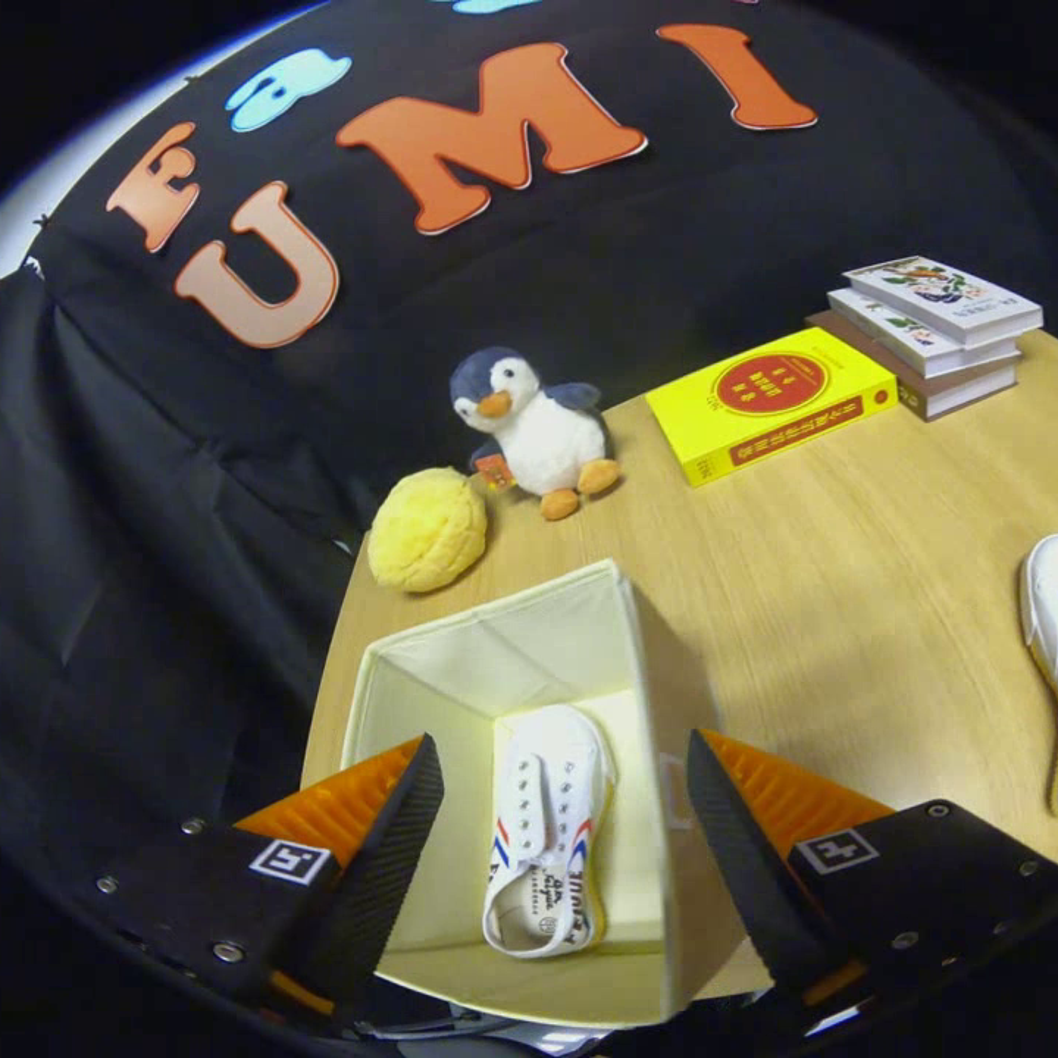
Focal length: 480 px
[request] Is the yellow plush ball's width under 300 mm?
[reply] yes
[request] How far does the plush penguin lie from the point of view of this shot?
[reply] 515 mm
